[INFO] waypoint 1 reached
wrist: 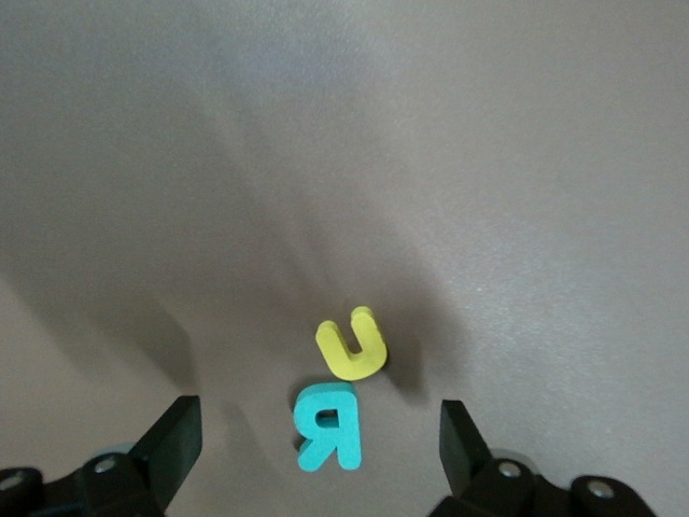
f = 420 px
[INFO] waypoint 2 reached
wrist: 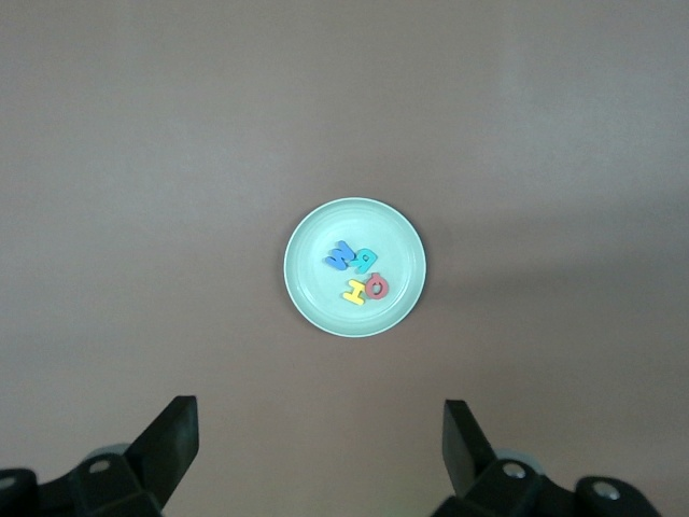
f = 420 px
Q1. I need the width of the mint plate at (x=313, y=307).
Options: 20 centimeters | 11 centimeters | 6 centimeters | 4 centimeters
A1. 20 centimeters

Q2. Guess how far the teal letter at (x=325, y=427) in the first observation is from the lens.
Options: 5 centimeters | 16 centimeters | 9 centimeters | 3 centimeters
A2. 16 centimeters

